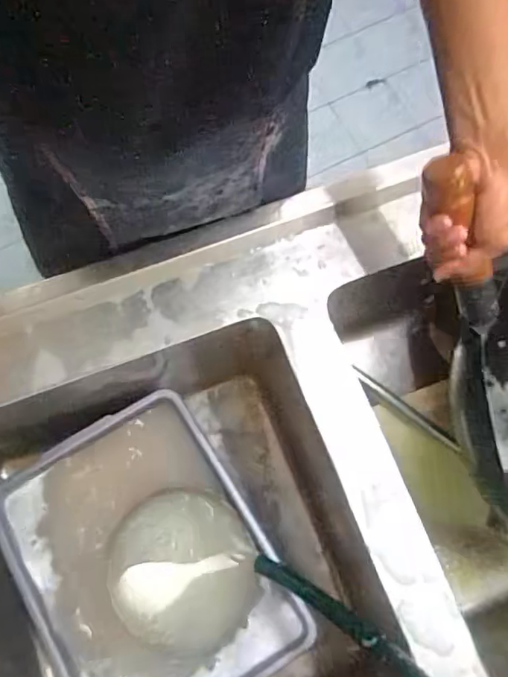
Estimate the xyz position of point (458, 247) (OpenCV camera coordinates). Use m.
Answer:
(0.175, -0.080, 0.477)

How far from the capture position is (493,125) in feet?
1.442

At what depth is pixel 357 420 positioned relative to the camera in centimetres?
58.1

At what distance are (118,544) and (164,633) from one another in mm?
127

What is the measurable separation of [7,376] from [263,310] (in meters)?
0.292

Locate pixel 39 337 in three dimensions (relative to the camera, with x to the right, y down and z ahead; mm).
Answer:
(-243, -2, 583)

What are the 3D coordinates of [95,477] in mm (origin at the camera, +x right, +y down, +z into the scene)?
(-226, 193, 740)

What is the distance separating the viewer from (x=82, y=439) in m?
0.736

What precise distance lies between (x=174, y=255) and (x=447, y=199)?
1.019 ft

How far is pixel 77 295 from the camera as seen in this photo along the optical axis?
1.953ft

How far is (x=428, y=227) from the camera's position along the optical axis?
1.606 ft

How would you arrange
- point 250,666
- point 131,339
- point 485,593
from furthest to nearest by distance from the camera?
1. point 485,593
2. point 250,666
3. point 131,339

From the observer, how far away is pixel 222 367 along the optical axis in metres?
0.882

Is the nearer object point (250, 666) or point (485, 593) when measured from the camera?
point (250, 666)

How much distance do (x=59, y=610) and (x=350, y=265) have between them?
579 mm

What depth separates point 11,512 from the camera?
718 mm

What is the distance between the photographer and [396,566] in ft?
1.794

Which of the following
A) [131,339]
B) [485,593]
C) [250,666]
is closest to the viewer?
[131,339]

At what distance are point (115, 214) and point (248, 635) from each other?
1.801ft

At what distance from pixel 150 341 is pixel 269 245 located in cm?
18.1

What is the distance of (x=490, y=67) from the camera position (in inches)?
16.81

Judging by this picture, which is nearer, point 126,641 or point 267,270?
point 267,270

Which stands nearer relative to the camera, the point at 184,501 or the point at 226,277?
the point at 226,277
